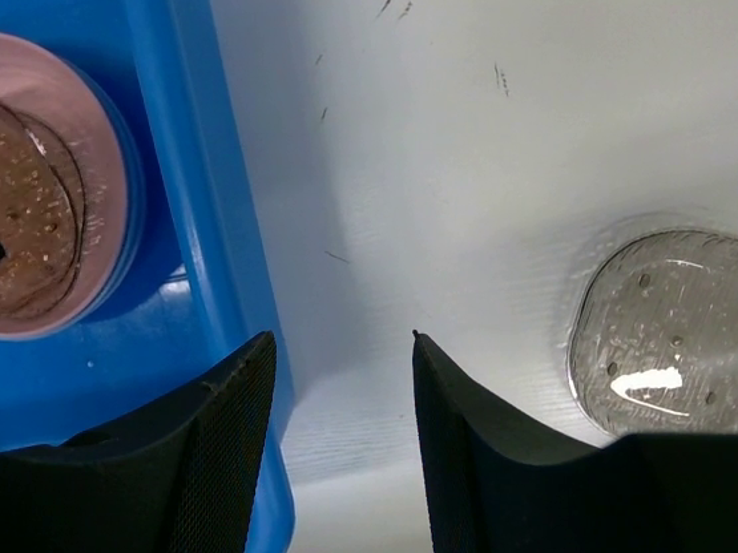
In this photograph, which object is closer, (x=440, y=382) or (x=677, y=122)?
(x=440, y=382)

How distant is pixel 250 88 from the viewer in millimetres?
356

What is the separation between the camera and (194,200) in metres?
0.22

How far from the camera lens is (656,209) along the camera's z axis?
13.09 inches

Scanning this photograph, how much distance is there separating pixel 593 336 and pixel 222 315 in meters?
0.24

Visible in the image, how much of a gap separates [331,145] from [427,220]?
0.270 ft

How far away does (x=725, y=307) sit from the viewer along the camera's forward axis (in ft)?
1.09

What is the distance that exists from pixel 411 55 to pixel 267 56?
0.10 m

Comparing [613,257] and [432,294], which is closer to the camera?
[613,257]

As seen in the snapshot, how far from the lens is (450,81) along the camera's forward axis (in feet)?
1.11

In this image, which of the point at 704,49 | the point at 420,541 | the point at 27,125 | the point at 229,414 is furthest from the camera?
the point at 420,541

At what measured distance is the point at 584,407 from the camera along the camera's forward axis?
1.134 ft

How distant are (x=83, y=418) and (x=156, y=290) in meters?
0.12

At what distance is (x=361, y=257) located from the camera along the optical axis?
36.2 centimetres

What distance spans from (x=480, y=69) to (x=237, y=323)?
0.744ft

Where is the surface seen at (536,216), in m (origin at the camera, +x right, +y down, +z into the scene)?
(0.110, -0.040, 0.342)

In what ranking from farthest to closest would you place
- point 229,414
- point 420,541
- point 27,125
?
1. point 420,541
2. point 27,125
3. point 229,414

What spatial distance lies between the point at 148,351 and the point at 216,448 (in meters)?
0.33

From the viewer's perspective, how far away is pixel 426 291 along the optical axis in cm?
35.9

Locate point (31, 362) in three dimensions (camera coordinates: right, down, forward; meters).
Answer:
(-0.264, 0.067, 0.401)

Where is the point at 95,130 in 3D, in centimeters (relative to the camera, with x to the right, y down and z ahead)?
(-17.4, -9.3, 32.7)

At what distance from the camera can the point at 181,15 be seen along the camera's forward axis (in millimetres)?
239
